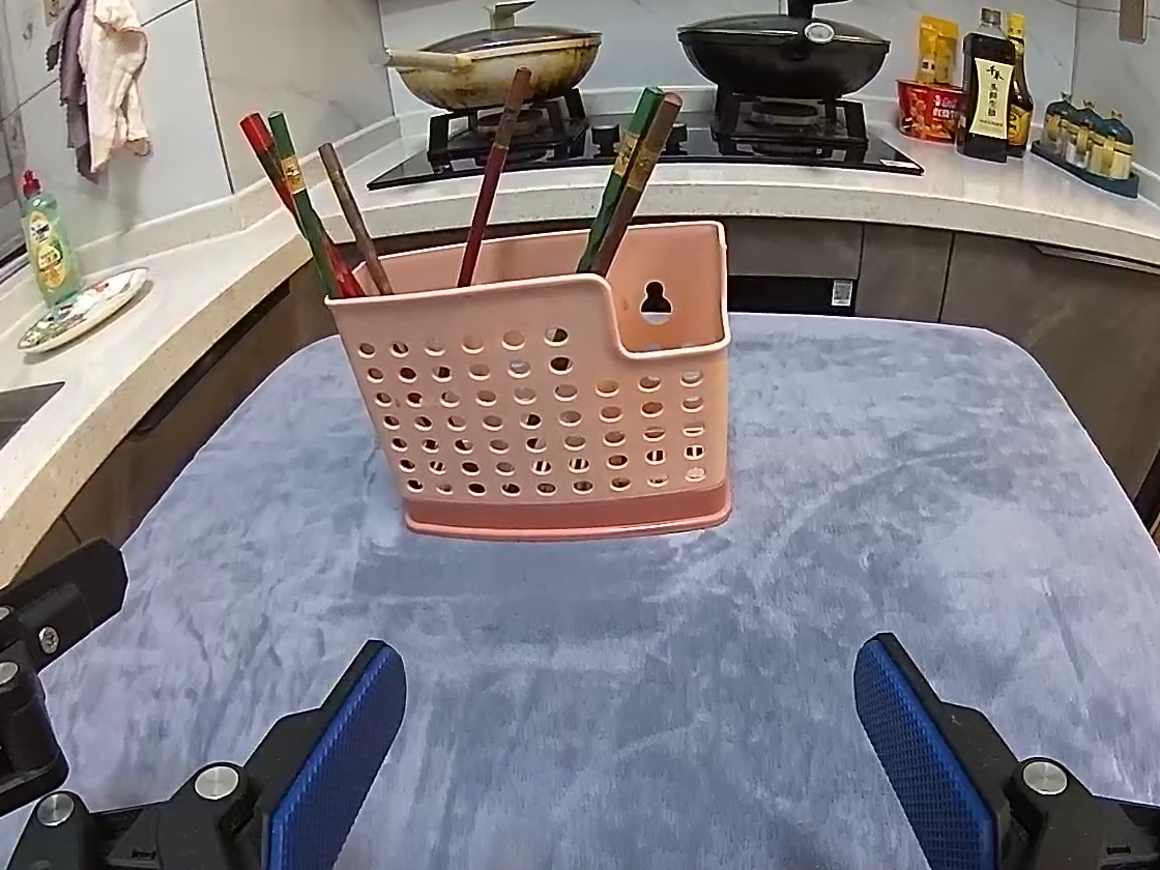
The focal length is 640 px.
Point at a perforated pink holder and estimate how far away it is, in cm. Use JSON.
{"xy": [538, 402], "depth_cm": 28.9}
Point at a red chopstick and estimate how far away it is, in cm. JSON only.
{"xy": [498, 149], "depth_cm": 25.8}
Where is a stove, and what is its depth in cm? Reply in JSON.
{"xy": [762, 131], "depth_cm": 83.5}
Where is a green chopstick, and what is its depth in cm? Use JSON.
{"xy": [654, 93], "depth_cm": 21.0}
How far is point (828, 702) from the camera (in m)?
0.250
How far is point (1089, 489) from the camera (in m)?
0.333
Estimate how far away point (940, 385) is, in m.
0.427
